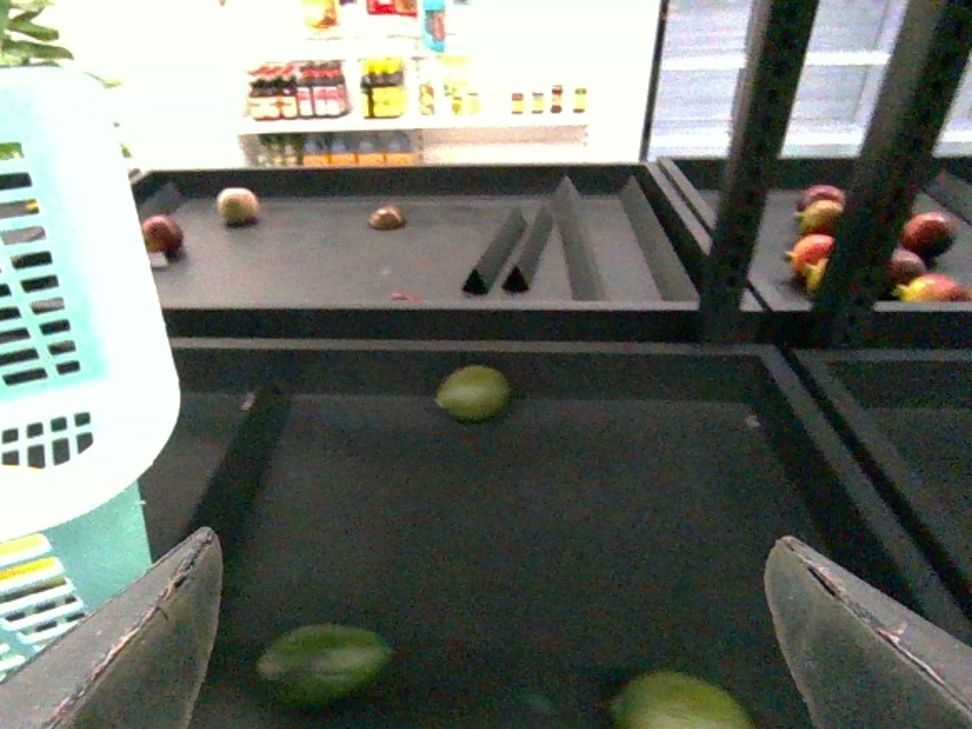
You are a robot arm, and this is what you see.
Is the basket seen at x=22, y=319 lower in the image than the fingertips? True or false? False.
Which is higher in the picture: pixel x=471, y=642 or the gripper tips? The gripper tips are higher in the picture.
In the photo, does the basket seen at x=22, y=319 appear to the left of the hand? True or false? true
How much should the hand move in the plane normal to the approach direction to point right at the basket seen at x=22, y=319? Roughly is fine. Move the gripper 25 centimeters left and 8 centimeters down.
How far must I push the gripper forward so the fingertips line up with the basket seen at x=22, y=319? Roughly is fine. Estimated 28 centimeters.
